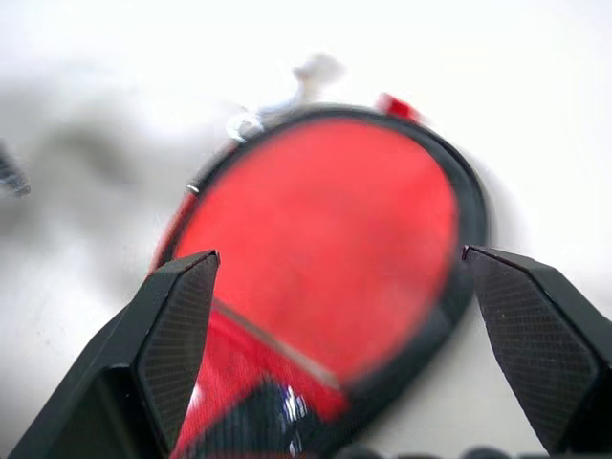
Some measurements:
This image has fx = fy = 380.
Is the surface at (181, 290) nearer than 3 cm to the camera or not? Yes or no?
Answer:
No
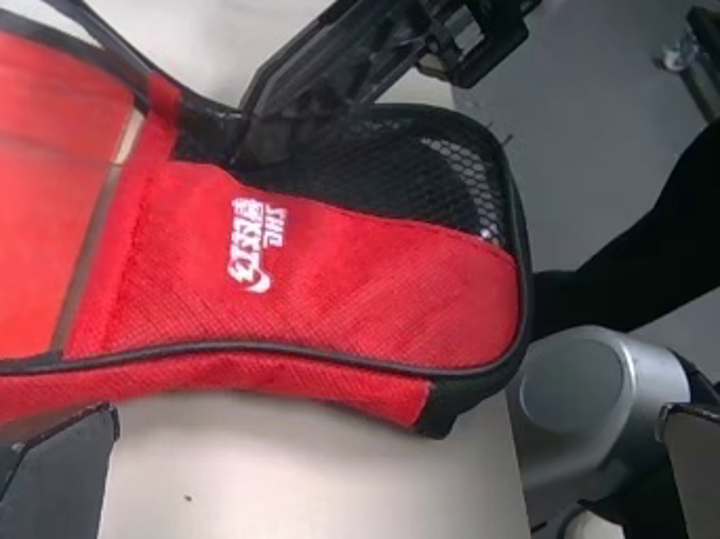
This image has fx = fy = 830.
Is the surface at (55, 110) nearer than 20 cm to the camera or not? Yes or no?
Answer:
No
